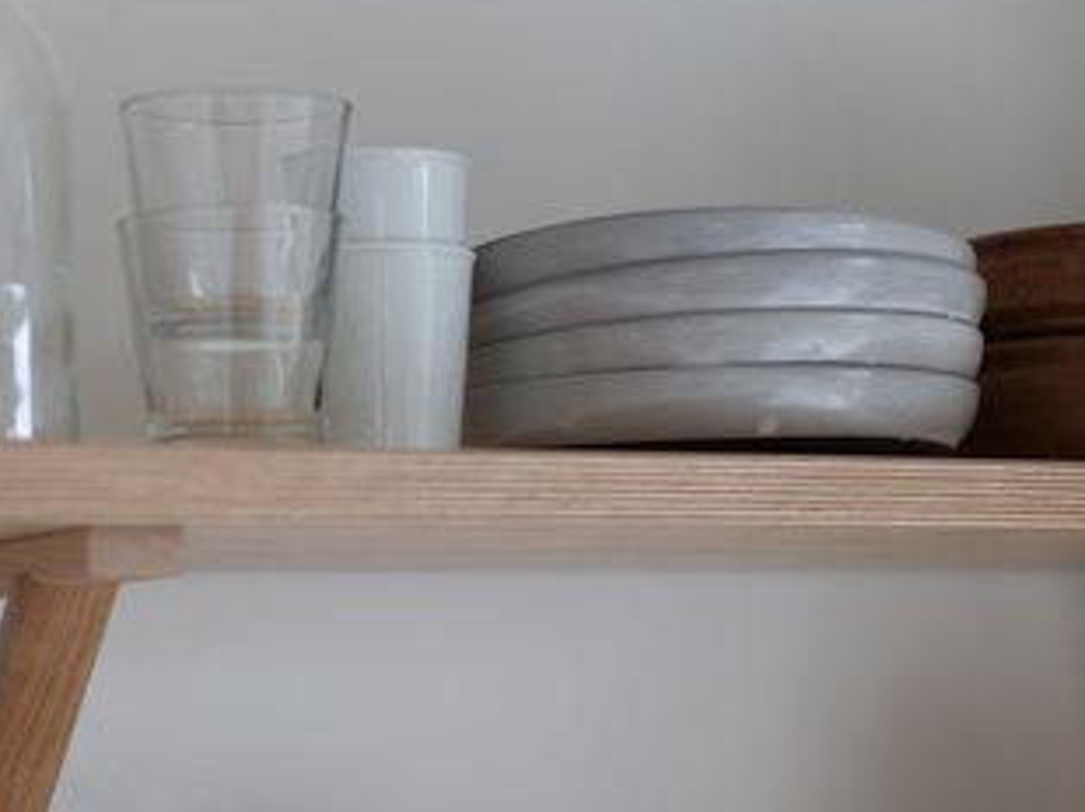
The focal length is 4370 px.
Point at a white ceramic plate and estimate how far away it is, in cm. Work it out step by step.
Pixel: (726, 407)
Endpoints: (467, 411), (978, 400)
Apparent span = sqrt((978 - 467)**2 + (411 - 400)**2) = 511 px
True span ~ 20.3 cm
Distance = focal length * true span / apparent span = 4370 * 20.3 / 511 = 173.6 cm
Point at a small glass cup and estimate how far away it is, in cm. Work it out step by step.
Pixel: (232, 320)
Endpoints: (218, 208), (250, 442)
Apparent span = sqrt((250 - 218)**2 + (442 - 208)**2) = 236 px
True span ~ 9.1 cm
Distance = focal length * true span / apparent span = 4370 * 9.1 / 236 = 168.5 cm
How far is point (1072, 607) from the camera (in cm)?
213.6
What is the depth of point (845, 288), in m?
1.736
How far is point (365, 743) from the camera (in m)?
1.958
